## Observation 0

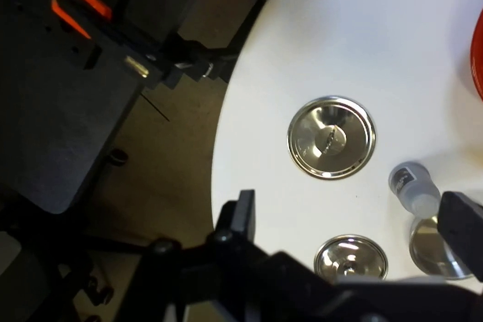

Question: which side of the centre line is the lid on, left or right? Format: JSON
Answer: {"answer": "right"}

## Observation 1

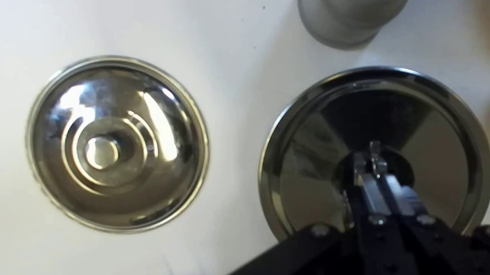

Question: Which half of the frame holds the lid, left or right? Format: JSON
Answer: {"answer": "left"}

